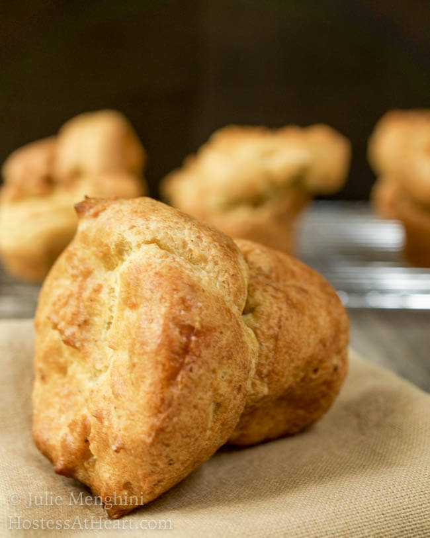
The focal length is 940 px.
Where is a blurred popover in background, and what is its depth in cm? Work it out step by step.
Position in the image: (258, 179)
Opposite edges: (163, 198), (350, 157)
Size in pixels = √((350 − 163)² + (198 − 157)²) = 191 px
Real size ≈ 8.6 cm
Distance from the camera = focal length × real size ÷ size in pixels = 940 × 8.6 ÷ 191 = 42.3 cm
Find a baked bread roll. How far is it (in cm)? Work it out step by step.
Position in the image: (173, 349)
Opposite edges: (33, 391), (340, 304)
Size in pixels = √((340 − 33)² + (391 − 304)²) = 319 px
Real size ≈ 8.0 cm
Distance from the camera = focal length × real size ÷ size in pixels = 940 × 8.0 ÷ 319 = 23.6 cm
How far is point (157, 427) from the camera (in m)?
0.22
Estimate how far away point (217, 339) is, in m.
0.23
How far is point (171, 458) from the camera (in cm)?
22.3
